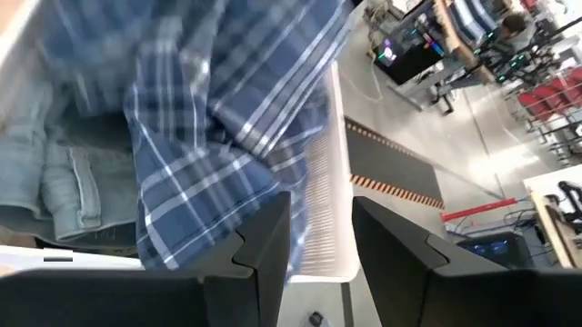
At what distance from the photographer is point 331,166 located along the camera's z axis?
34.9 cm

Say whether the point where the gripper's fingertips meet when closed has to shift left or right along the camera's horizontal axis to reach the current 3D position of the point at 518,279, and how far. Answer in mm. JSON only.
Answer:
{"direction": "right", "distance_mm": 21}

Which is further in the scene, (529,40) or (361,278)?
(529,40)

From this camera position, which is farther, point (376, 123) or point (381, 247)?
point (376, 123)

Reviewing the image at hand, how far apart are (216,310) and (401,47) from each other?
3.430 meters

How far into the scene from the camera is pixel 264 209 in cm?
9.2

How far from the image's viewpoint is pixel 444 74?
2.931m

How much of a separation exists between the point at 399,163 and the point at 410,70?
1.108 meters

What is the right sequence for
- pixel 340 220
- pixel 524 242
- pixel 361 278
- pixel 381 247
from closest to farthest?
pixel 381 247, pixel 340 220, pixel 361 278, pixel 524 242

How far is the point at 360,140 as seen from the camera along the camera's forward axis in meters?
2.349

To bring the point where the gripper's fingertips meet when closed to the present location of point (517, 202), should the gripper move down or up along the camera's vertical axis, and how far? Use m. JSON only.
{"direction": "down", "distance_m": 0.312}

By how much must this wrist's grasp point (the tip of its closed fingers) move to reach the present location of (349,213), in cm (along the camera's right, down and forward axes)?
(5.6, 3.5, 20.9)

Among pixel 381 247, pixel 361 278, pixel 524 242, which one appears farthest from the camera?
pixel 524 242

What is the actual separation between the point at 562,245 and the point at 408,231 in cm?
282.8

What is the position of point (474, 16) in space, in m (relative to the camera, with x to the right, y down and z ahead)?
(1.638, -1.283, 2.572)

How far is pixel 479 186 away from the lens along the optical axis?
3.597 m

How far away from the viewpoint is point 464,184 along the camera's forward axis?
3.308m

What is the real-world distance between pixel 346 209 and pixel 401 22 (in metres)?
3.481

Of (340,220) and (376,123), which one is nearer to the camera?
(340,220)

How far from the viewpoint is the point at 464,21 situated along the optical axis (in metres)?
2.603

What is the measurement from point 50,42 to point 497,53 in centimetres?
338.6

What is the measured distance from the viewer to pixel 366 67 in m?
2.938

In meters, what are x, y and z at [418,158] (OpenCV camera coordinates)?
(1.274, -0.042, 2.869)

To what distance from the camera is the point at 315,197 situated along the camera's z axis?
1.170 feet

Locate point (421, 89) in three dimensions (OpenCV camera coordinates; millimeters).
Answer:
(1460, -801, 3215)

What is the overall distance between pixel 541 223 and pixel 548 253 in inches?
13.18

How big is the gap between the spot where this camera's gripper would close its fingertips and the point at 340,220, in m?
0.216
